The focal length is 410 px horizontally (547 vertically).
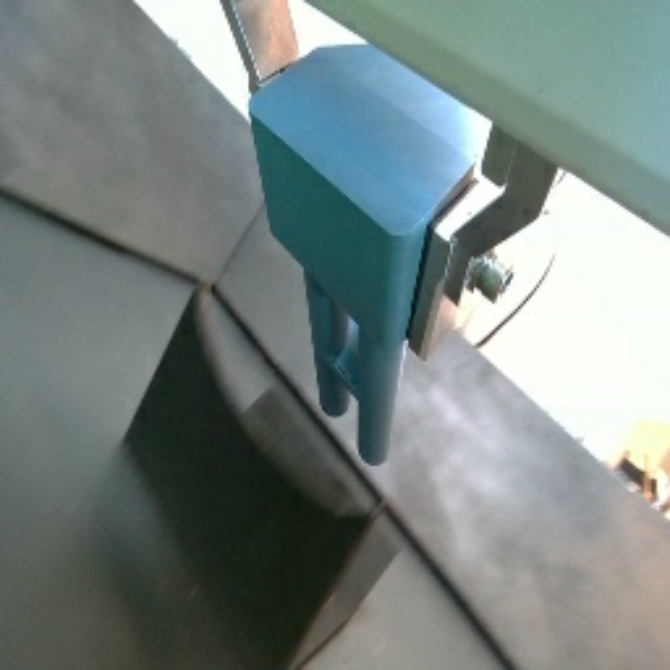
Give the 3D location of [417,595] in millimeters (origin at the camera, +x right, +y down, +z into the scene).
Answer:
(68, 145, 306)

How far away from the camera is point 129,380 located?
25.4cm

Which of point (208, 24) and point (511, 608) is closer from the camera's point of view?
point (511, 608)

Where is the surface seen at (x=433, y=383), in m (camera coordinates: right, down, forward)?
(0.116, 0.037, 0.448)

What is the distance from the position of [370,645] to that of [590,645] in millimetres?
216

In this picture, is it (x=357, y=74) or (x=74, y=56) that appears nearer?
(x=357, y=74)

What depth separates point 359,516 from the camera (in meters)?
0.150

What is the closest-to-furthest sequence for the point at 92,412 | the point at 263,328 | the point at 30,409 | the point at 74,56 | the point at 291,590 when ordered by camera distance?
the point at 291,590 → the point at 30,409 → the point at 92,412 → the point at 74,56 → the point at 263,328

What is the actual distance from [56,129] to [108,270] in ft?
0.322

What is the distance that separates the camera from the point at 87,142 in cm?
36.6

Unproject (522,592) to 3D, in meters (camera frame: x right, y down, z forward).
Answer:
(0.163, 0.160, 0.340)

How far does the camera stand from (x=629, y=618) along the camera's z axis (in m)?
0.337

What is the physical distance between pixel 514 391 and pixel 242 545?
0.372 m

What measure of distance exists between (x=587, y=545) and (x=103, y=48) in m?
0.568

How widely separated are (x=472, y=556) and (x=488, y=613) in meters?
0.035

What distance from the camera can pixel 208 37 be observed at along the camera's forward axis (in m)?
0.867

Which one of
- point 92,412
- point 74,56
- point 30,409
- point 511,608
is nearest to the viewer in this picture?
point 30,409

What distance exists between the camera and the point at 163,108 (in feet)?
1.465

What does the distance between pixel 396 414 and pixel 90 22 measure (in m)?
0.406

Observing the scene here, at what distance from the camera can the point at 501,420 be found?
16.92 inches

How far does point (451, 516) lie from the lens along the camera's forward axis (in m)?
0.370

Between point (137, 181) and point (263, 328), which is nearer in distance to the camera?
point (137, 181)

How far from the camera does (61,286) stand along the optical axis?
28.0cm
